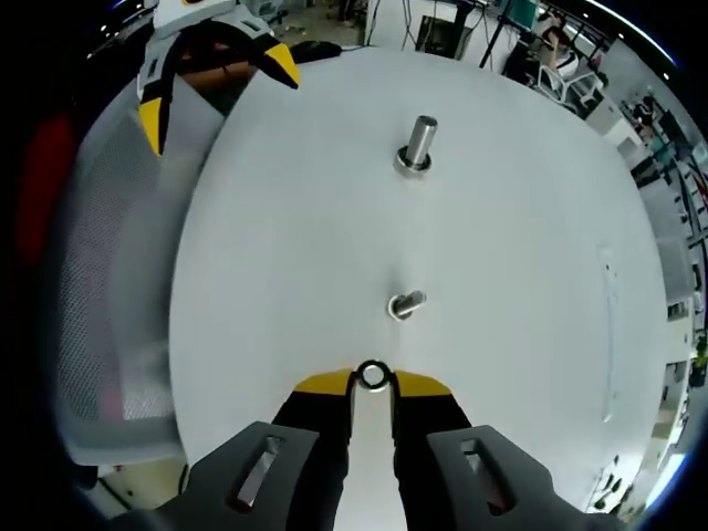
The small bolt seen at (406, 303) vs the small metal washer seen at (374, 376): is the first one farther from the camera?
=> yes
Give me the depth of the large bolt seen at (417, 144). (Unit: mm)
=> 183 mm
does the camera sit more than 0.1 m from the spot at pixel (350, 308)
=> yes
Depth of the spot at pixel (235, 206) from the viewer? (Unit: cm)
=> 20.6 cm
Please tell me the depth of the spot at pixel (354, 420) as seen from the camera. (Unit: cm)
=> 16.0 cm
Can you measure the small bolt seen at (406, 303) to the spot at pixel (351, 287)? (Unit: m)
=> 0.056 m
